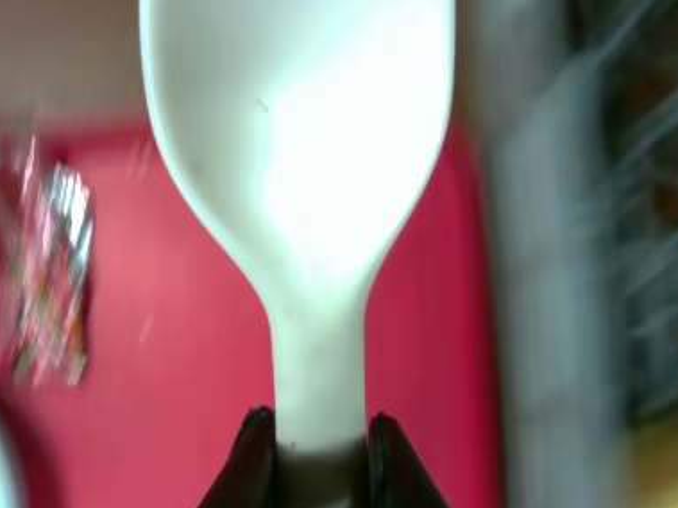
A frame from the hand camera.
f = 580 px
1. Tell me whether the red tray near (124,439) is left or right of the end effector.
left
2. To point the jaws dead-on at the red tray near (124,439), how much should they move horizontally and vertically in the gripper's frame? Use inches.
left by 3.9 inches, then down by 5.6 inches
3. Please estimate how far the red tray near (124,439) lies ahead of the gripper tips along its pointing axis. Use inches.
approximately 5.7 inches
